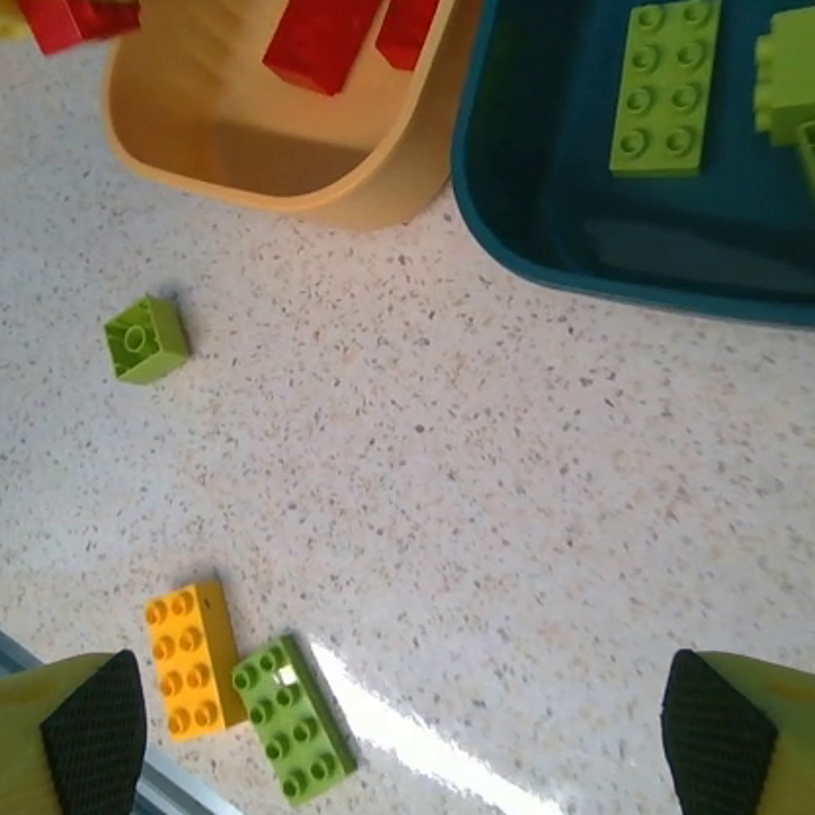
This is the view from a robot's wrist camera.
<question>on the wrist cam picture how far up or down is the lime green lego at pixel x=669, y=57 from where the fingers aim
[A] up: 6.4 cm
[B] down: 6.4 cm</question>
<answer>[A] up: 6.4 cm</answer>
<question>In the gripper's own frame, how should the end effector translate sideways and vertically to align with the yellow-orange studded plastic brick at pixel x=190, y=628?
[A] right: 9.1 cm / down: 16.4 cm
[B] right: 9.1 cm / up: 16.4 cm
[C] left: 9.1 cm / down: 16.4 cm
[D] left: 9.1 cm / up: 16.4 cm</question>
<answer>[C] left: 9.1 cm / down: 16.4 cm</answer>
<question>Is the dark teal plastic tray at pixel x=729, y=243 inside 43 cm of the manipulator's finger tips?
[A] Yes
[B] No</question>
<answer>[A] Yes</answer>
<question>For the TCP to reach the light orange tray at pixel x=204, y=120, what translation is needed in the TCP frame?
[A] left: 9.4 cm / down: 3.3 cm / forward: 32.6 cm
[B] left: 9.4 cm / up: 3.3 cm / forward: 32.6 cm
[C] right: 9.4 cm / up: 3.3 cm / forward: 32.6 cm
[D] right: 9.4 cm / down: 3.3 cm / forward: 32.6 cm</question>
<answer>[B] left: 9.4 cm / up: 3.3 cm / forward: 32.6 cm</answer>
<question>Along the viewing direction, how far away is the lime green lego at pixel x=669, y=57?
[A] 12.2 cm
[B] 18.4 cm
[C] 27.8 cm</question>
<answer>[C] 27.8 cm</answer>
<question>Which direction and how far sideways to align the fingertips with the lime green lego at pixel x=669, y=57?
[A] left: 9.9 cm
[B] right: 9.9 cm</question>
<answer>[B] right: 9.9 cm</answer>
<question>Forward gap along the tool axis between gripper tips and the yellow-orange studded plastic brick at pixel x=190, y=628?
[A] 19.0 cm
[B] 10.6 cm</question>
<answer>[A] 19.0 cm</answer>
